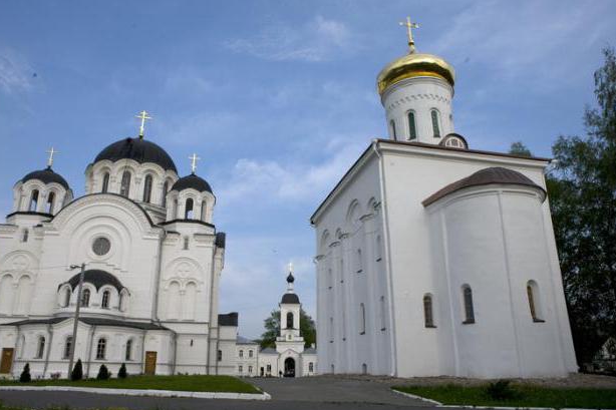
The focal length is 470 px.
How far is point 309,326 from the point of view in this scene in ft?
261

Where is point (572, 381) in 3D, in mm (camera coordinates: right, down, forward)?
(7969, 5326, 14551)

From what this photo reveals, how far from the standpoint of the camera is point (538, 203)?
1725 cm

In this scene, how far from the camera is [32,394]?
46.7 ft

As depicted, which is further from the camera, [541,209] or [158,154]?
[158,154]

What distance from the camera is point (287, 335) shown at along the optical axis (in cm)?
5968

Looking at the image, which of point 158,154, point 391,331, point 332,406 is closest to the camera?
point 332,406

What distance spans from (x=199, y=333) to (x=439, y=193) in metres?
21.8

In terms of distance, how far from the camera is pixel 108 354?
89.8ft

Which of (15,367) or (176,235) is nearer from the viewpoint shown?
(15,367)

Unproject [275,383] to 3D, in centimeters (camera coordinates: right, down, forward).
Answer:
(-126, 687, 1816)

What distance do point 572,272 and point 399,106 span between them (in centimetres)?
1162

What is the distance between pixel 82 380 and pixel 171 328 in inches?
517

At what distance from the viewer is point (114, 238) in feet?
108

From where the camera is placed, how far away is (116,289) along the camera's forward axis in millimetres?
29972

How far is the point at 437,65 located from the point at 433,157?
7728 millimetres

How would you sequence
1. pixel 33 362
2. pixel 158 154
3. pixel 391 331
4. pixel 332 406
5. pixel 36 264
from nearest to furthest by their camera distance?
pixel 332 406
pixel 391 331
pixel 33 362
pixel 36 264
pixel 158 154

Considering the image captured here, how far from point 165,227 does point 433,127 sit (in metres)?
21.8

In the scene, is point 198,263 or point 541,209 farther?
point 198,263

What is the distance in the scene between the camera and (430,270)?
18.3 metres

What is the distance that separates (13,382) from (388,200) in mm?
17955

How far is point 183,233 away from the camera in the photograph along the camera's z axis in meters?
35.4

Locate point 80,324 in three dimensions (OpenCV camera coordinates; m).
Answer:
(-13.15, 6.90, 26.87)
